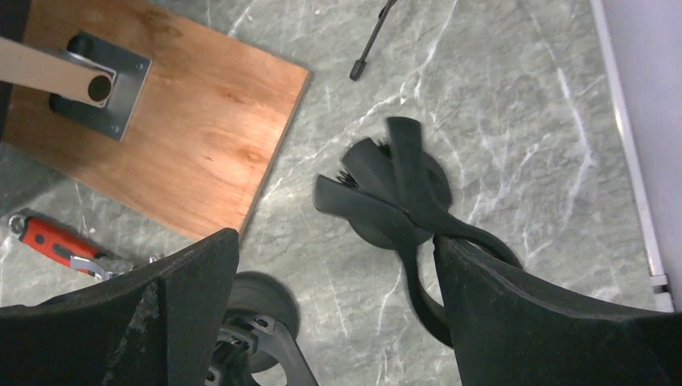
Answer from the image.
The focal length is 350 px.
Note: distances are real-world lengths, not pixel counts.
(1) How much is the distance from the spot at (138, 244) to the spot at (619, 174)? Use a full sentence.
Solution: The straight-line distance between the spot at (138, 244) and the spot at (619, 174) is 53 centimetres.
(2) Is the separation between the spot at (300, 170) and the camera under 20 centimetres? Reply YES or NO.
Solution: NO.
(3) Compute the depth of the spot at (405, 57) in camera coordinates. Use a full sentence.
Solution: The distance from the camera to the spot at (405, 57) is 37 centimetres.
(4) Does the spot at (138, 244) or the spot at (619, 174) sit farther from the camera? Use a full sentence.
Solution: Between the spot at (138, 244) and the spot at (619, 174), the more distant from the lens is the spot at (138, 244).
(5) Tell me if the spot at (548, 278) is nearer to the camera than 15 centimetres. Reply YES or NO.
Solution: NO.
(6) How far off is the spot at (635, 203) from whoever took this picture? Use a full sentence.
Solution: Relative to the camera, the spot at (635, 203) sits at a depth of 34 centimetres.
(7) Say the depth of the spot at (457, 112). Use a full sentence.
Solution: From the lens, the spot at (457, 112) is about 36 centimetres away.
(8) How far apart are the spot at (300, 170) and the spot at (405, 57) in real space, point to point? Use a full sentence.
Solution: The spot at (405, 57) lies at a distance from the spot at (300, 170) of about 16 centimetres.
